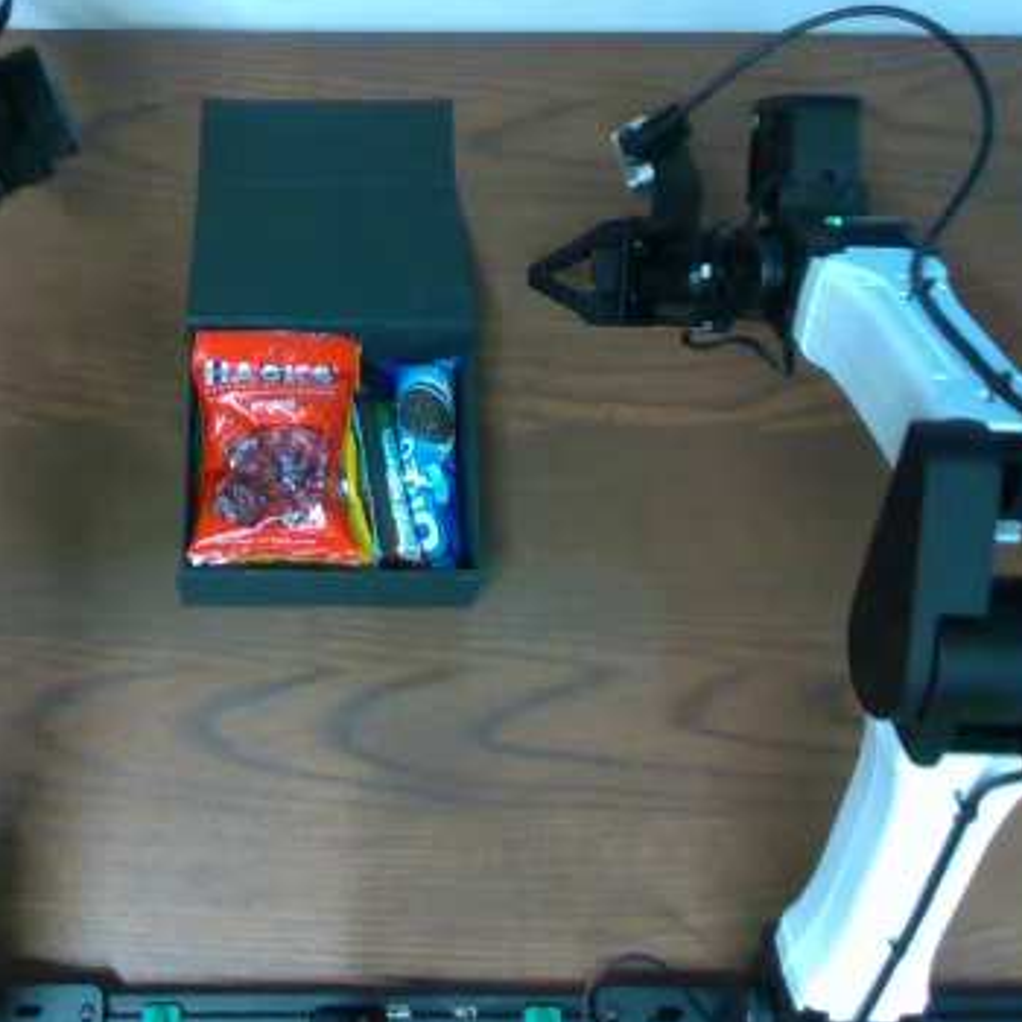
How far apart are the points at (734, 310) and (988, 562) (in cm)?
32.2
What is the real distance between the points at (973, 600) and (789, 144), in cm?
33.4
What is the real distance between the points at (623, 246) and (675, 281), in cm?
3.9
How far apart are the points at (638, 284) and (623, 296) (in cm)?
1.8
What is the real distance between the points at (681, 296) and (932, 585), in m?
0.34
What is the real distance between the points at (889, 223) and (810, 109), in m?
0.08
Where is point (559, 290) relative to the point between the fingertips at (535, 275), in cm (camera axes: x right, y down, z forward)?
1.2, 1.3, -2.1
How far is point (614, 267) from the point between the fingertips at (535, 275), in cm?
7.8
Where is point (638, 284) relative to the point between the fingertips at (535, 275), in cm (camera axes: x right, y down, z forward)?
4.8, 2.1, -9.0
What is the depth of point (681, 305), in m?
0.82
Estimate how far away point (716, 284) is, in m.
0.80
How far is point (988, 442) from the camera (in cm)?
51.8
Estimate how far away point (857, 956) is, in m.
0.64
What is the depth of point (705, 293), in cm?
80.3
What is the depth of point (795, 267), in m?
0.69
